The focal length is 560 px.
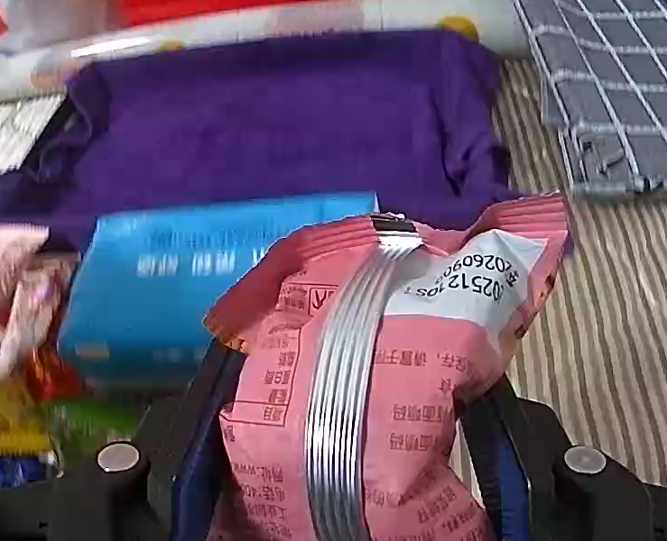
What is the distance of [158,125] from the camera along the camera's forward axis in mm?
427

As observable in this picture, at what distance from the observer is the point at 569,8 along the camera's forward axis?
14.56 inches

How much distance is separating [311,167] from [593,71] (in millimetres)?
206

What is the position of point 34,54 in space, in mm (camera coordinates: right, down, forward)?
(-301, -207, 466)

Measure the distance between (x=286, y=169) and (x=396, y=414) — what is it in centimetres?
31.1

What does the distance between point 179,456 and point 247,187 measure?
11.84 inches

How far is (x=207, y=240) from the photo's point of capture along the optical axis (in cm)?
26.2

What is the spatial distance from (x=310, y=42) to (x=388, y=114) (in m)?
0.101

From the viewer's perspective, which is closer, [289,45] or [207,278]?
[207,278]

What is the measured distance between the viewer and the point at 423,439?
7.7cm

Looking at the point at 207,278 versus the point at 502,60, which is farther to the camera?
the point at 502,60

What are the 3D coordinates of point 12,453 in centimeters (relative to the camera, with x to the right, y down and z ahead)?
(-16.2, 9.7, 23.8)

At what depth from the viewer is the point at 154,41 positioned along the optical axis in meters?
0.444

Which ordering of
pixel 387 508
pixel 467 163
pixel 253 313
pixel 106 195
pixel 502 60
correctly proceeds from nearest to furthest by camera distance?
pixel 387 508 < pixel 253 313 < pixel 467 163 < pixel 106 195 < pixel 502 60

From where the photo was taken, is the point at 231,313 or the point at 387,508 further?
the point at 231,313

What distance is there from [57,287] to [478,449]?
0.873ft

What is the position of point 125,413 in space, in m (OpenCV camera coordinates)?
(-0.095, 0.067, 0.239)

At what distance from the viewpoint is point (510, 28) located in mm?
409

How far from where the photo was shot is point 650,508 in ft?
0.207

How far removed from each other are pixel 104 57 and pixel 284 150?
21.7cm

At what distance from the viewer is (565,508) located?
7.0 centimetres

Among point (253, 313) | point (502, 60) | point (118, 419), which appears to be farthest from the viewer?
point (502, 60)

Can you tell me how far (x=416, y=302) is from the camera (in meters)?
0.089
